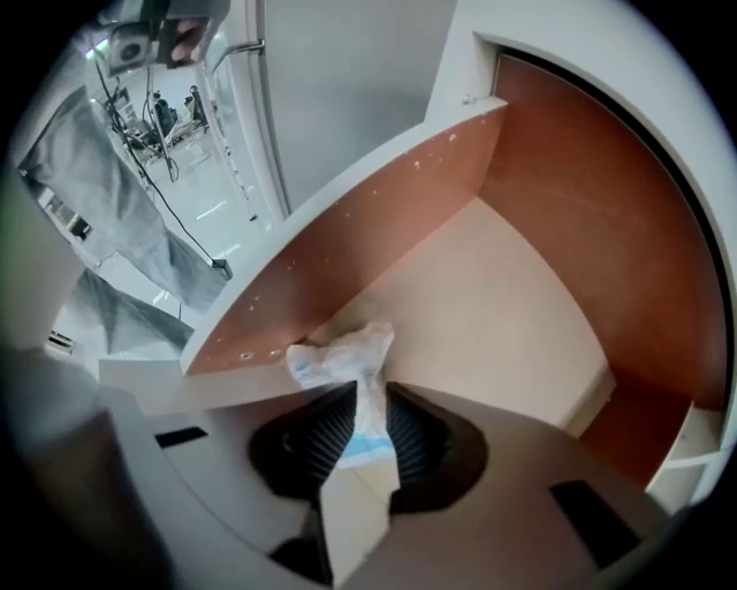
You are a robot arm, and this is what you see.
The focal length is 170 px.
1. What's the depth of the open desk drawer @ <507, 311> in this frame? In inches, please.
Roughly 5.0 inches from the viewpoint.
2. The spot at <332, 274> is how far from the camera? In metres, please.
It's about 0.109 metres away.
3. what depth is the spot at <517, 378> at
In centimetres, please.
Around 11.5 centimetres.
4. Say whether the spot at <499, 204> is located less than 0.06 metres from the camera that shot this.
no
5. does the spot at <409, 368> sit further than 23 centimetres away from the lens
no
